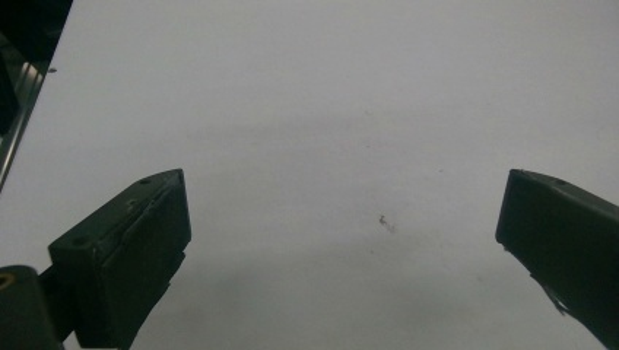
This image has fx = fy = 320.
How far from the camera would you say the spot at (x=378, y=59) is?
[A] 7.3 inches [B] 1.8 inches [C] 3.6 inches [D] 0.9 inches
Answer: [A] 7.3 inches
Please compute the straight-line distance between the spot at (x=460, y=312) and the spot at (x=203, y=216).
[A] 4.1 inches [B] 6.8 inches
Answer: [A] 4.1 inches
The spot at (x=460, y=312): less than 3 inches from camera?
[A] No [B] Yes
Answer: [A] No
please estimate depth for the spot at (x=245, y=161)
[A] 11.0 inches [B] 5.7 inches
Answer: [B] 5.7 inches
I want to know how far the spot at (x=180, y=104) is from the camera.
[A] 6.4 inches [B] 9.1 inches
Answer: [A] 6.4 inches
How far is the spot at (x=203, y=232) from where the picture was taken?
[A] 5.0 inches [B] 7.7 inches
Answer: [A] 5.0 inches
